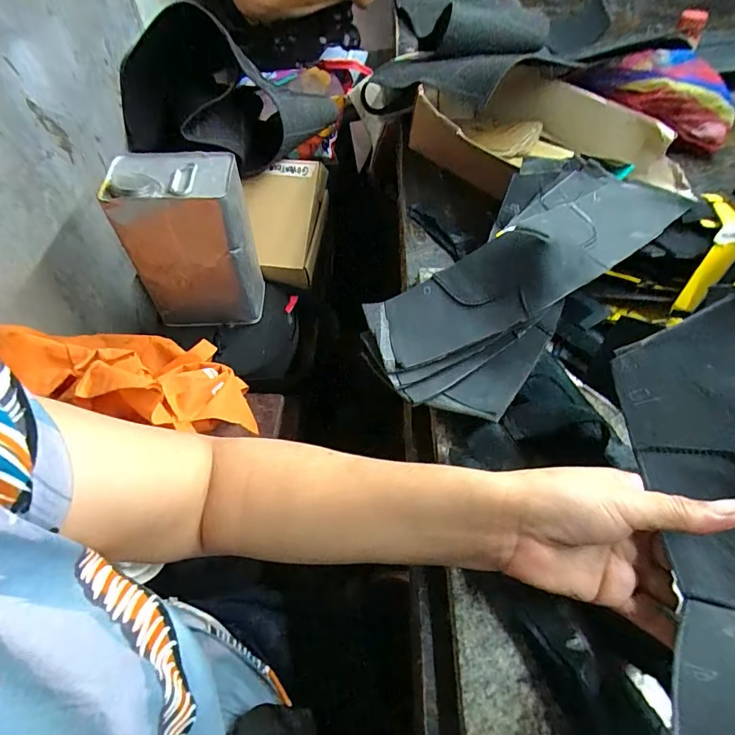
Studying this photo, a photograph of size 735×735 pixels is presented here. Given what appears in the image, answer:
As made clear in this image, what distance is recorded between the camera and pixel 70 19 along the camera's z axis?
648 millimetres

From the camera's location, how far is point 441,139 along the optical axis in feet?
1.921

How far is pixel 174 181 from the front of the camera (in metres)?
0.555

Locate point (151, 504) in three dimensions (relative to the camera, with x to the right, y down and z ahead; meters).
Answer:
(-0.126, 0.080, 0.257)

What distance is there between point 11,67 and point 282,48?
32.19 inches

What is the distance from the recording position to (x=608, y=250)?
0.390 metres

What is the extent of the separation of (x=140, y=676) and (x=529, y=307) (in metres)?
0.345

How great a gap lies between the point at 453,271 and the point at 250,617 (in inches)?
15.28

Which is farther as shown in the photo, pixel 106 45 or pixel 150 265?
pixel 106 45

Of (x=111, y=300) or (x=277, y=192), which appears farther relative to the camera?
(x=277, y=192)

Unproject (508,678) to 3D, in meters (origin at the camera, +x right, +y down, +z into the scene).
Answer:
(0.085, 0.187, 0.263)

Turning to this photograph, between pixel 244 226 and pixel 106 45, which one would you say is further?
pixel 106 45

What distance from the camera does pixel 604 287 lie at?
0.424 metres

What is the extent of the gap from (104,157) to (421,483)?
75.5 centimetres

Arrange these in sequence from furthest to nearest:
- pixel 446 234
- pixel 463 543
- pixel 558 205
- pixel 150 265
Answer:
pixel 150 265 > pixel 446 234 > pixel 558 205 > pixel 463 543

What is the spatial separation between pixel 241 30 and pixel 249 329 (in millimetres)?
834

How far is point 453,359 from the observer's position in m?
0.374

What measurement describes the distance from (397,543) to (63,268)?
25.46 inches

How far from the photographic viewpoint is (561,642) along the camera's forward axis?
0.850 ft

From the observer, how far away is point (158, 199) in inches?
20.97

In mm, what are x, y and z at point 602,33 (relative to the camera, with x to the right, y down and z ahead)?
(437, -623, 815)

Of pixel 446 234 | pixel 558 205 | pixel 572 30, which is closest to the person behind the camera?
pixel 558 205

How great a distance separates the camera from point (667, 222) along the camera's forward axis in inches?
15.90
